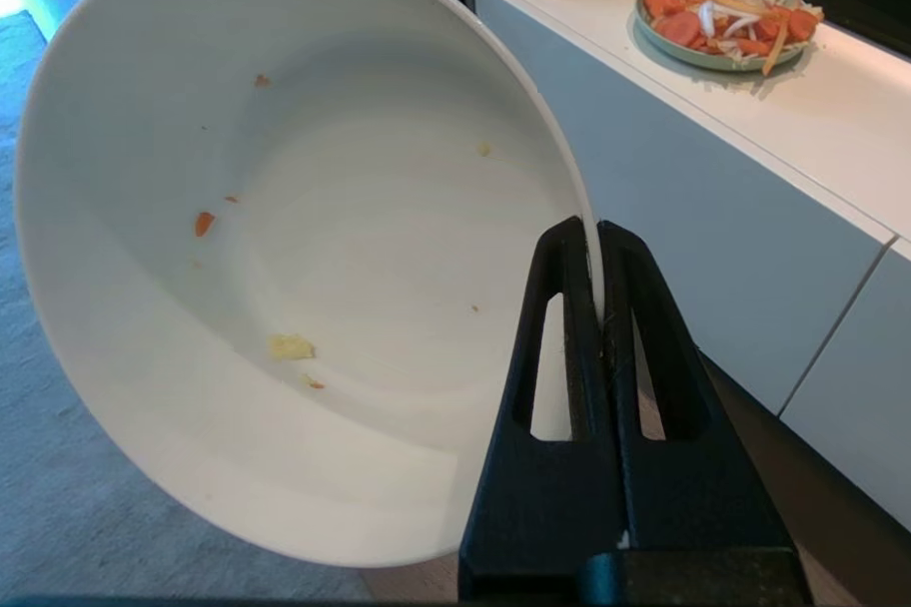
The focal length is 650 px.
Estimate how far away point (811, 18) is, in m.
0.673
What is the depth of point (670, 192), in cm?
70.5
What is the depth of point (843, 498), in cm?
79.3
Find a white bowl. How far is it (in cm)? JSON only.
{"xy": [393, 159], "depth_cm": 16.6}
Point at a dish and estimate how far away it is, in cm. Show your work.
Pixel: (717, 17)
Edge pixels: (636, 3), (810, 38)
Apparent size = √((810 - 636)² + (38 - 3)²) = 177 px
Actual size ≈ 18.9 cm
Distance from the camera = focal length × actual size / apparent size = 650 × 18.9 / 177 = 69.4 cm
